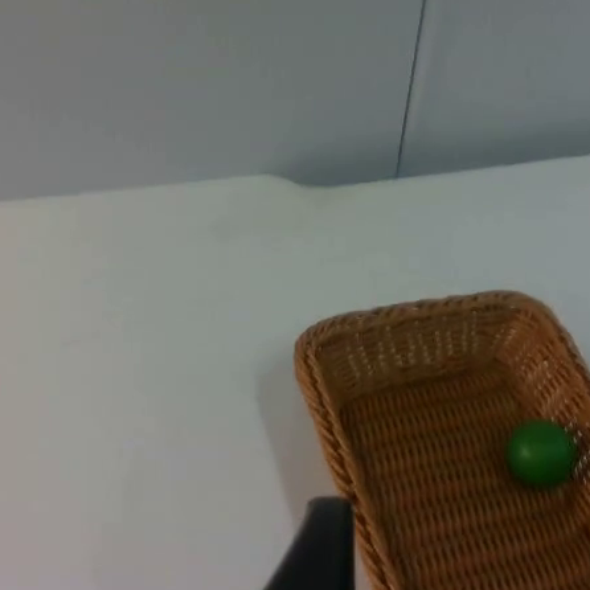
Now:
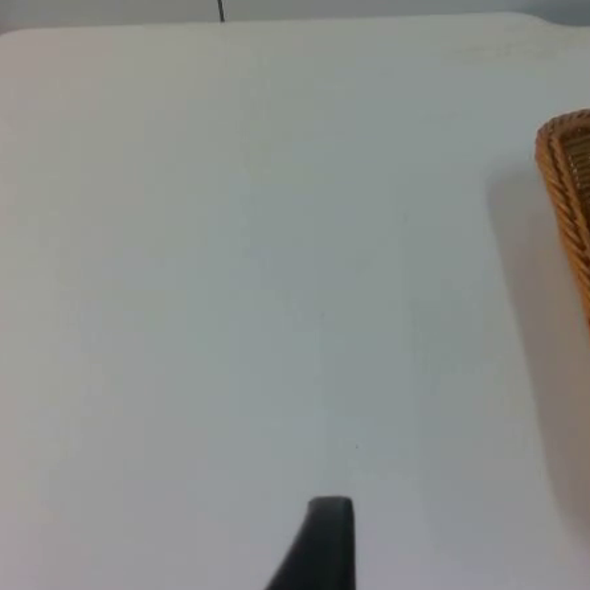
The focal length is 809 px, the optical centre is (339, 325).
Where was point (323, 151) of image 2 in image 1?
[79, 359]
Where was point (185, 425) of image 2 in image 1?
out of view
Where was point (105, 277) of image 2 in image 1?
out of view
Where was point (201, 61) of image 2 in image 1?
out of view
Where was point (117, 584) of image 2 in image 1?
out of view
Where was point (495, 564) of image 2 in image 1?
out of view
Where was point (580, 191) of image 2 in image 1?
[343, 388]
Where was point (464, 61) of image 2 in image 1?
[220, 236]
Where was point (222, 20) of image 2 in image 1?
out of view
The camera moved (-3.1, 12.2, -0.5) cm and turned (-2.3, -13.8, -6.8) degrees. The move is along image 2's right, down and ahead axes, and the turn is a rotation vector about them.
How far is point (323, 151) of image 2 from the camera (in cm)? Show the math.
Match in image 1: (79, 359)
Lens distortion: small
With the camera's turn undone = (79, 359) rotated by (2.3, 13.8, 6.8) degrees = (282, 307)
Parallax in y = 307 − 151 = 156 px
Pixels from centre = 307 − 325 = -18 px
Depth = (focal length × move down − pixels from centre × move ahead) / parallax = (809 × 12.2 − (-18) × (-0.5)) / 156 = (9869.8 − 9) / 156 = 9860.8 / 156 = 63.2 cm
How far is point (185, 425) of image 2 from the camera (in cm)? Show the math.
Match in image 1: out of view, so can't triangulate
Estimated depth ≈ 47.1 cm
